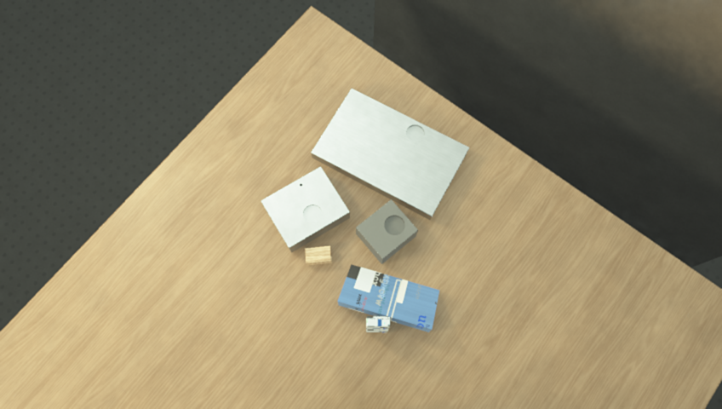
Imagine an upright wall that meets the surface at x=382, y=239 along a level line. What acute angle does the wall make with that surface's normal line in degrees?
~0°

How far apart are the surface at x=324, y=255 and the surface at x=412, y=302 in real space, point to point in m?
~0.14 m

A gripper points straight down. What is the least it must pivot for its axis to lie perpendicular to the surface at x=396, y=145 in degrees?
~0°

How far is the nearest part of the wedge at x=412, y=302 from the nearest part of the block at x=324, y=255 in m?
~0.03 m

